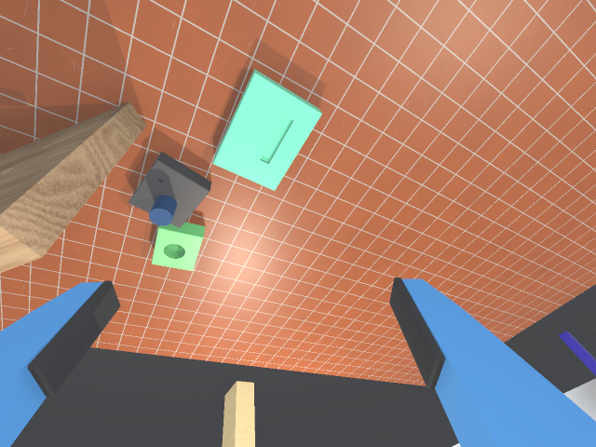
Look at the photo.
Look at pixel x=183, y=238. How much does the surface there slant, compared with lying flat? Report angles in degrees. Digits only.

2

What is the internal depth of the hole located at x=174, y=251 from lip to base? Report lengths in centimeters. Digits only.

1.3

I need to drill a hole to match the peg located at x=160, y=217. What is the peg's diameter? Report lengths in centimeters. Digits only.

2.2

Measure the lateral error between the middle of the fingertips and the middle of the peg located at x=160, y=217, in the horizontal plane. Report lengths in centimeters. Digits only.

14.9

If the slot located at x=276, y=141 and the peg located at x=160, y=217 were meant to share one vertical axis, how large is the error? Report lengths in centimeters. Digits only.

13.8

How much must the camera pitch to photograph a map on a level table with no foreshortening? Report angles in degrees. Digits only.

39

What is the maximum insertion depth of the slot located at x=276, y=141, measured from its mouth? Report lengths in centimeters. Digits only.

0.4

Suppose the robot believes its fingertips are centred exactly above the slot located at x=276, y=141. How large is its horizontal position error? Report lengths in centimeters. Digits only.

5.2

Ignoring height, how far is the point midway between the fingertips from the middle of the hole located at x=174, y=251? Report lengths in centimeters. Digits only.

20.9

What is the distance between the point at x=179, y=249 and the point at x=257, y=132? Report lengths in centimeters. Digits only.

18.7

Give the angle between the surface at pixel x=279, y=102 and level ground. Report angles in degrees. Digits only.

0

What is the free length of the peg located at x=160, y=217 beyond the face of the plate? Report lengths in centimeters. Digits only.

2.5

